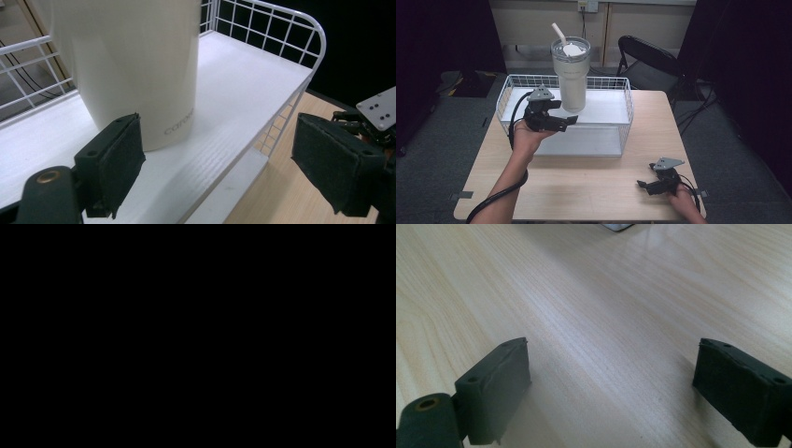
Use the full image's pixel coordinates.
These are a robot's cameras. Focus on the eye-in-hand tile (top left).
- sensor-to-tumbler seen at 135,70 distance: 9.9 centimetres
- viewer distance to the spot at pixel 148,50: 9.4 centimetres
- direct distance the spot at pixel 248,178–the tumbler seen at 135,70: 29.3 centimetres
